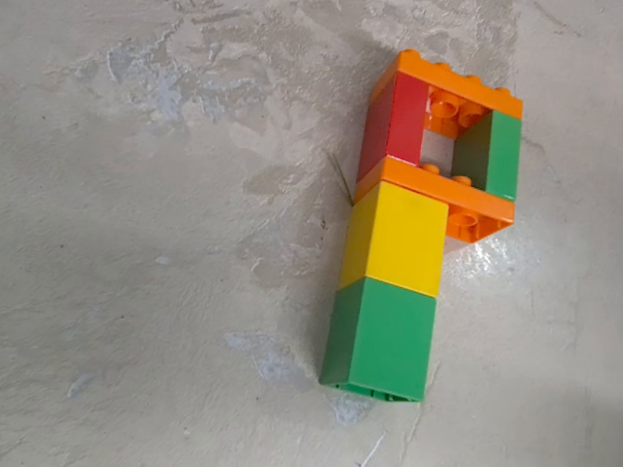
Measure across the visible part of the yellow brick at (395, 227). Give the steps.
Actual span ≈ 3.7 cm
Edges: (390, 282), (400, 187)
Span in pixels = √((400 − 390)² + (282 − 187)²) = 96 px
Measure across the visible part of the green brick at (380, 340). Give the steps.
Actual span ≈ 4.0 cm
Edges: (369, 395), (392, 285)
Span in pixels = √((392 − 369)² + (395 − 285)²) = 112 px
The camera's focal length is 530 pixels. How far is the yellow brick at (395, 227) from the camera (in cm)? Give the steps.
Distance = focal length × actual span ÷ span in pixels = 530 × 3.7 ÷ 96 = 20.4 cm
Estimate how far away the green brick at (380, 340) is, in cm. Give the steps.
Distance = focal length × actual span ÷ span in pixels = 530 × 4.0 ÷ 112 = 18.9 cm
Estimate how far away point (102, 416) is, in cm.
19.4
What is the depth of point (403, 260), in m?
0.208
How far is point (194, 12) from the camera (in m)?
0.238
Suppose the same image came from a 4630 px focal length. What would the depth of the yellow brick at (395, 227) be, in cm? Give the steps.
Distance = focal length × actual span ÷ span in pixels = 4630 × 3.7 ÷ 96 = 178.4 cm
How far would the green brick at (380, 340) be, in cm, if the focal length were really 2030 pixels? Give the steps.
Distance = focal length × actual span ÷ span in pixels = 2030 × 4.0 ÷ 112 = 72.5 cm
